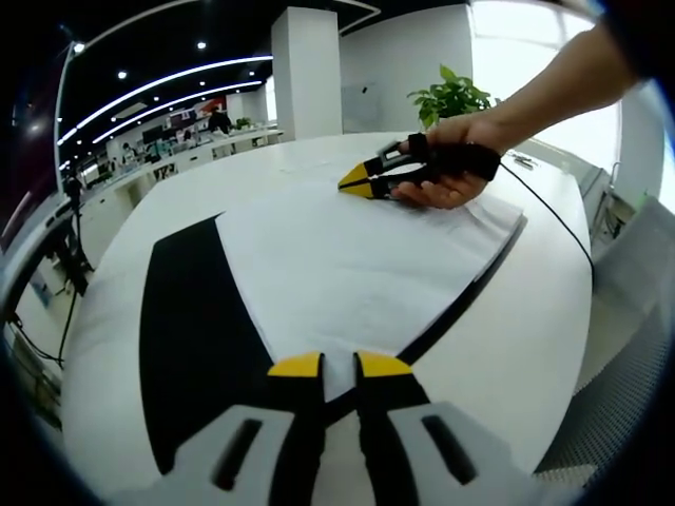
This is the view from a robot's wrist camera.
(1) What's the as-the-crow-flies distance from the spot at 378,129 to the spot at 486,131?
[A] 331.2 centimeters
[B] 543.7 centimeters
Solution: [A]
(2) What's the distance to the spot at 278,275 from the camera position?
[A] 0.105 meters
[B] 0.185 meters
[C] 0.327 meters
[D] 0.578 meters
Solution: [B]
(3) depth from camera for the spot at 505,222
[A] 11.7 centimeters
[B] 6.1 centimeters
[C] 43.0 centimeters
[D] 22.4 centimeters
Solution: [D]
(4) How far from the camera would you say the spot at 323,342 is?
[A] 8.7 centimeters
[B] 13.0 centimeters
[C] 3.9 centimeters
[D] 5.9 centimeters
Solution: [B]
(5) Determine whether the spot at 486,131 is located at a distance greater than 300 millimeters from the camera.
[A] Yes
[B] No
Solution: [B]
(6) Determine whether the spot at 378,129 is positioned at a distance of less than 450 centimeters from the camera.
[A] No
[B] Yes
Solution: [B]
